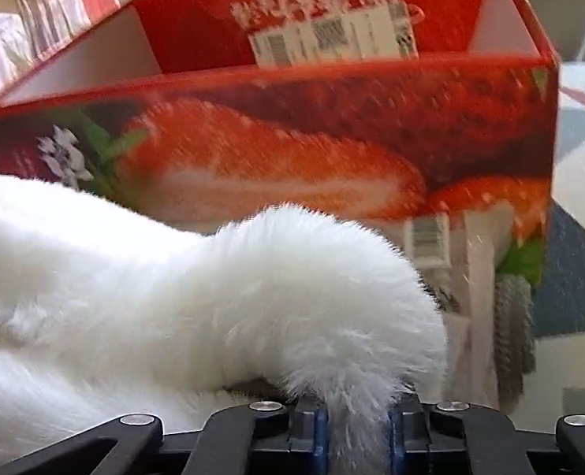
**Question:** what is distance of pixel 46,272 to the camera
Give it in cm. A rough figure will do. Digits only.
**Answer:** 15

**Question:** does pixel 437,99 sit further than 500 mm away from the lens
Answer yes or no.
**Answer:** no

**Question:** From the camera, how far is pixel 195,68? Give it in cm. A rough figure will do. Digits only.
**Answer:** 49

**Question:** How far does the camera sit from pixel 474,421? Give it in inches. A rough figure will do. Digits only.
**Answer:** 4

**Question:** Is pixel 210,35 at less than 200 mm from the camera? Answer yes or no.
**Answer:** no

